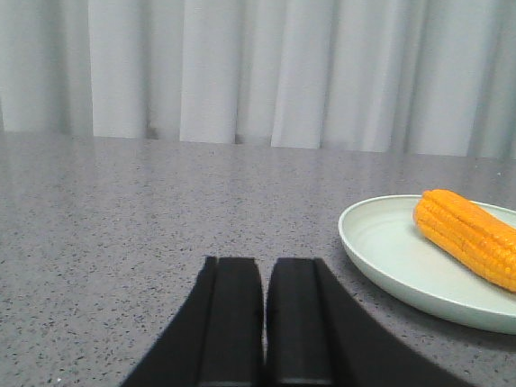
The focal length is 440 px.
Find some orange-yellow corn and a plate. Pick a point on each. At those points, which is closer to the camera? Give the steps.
Orange-yellow corn: at (499, 252), depth: about 30.9 cm
Plate: at (384, 242), depth: about 38.0 cm
Depths: 30.9 < 38.0
Closer: orange-yellow corn
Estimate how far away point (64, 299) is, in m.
0.284
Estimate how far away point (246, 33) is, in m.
0.675
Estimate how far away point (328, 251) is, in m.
0.368
